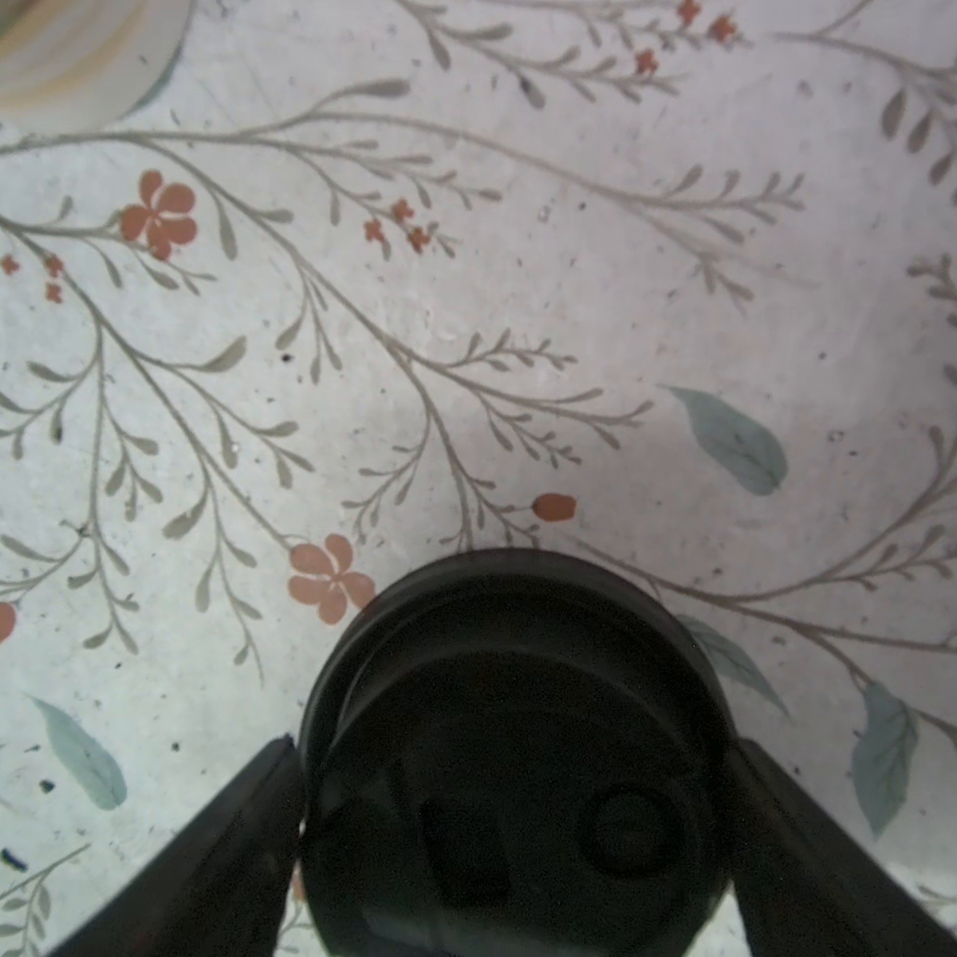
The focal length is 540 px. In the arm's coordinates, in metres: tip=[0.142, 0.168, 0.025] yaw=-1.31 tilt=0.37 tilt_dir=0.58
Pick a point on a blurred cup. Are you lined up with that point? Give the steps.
Blurred cup: pixel (67, 57)
Going straight down, the gripper lands at: (515, 774)
Offset right in the image: about -0.073 m
Offset up in the image: about 0.113 m
Image right, in the arm's axes = (cos(yaw), sin(yaw)) = (cos(-1.31), sin(-1.31)) = (0.258, -0.966)
Image up, in the arm's axes = (-sin(yaw), cos(yaw)) = (0.966, 0.258)
Move = offset right * image right + offset up * image up = -0.073 * (0.258, -0.966) + 0.113 * (0.966, 0.258) = (0.090, 0.100) m
New position = tip + move = (0.142, 0.168) + (0.090, 0.100) = (0.232, 0.268) m
Length of the move = sqrt(0.090^2 + 0.100^2) = 0.135 m
Lined up (within 0.02 m)? 0.135 >= 0.02, so no
